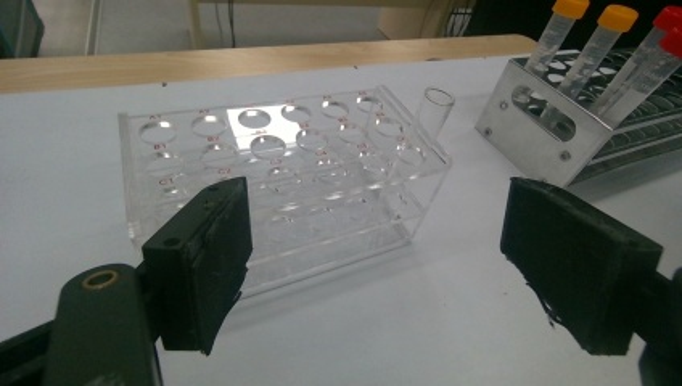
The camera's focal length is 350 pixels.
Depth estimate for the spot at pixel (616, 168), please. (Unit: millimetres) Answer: 306 millimetres
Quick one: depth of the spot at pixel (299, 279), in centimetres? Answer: 20.7 centimetres
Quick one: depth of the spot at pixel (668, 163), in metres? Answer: 0.357 metres
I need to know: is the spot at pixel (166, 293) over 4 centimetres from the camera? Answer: Yes
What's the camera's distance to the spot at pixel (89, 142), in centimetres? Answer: 25.5 centimetres
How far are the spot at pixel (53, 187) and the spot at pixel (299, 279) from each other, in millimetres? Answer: 171 millimetres
